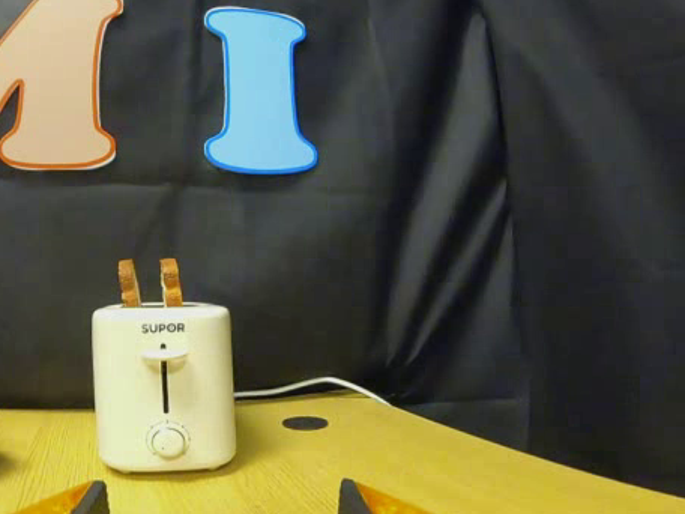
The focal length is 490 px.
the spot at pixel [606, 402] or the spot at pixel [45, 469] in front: the spot at pixel [45, 469]
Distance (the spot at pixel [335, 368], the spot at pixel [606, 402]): 0.423m
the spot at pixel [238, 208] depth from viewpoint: 0.668m
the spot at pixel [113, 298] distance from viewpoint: 0.597m
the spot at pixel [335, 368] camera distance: 0.718m
